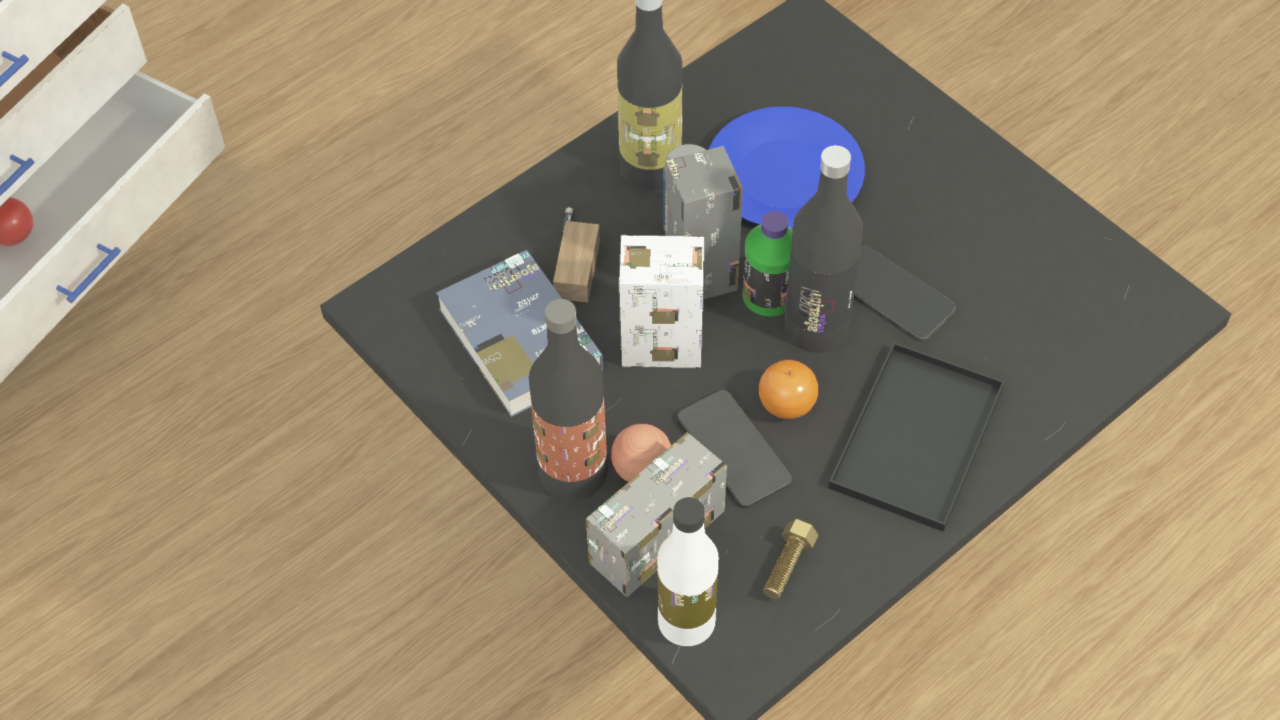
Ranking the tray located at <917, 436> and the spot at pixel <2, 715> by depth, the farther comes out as the spot at pixel <2, 715>.
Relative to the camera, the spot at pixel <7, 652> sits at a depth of 261 cm.
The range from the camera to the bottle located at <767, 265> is 210 cm.
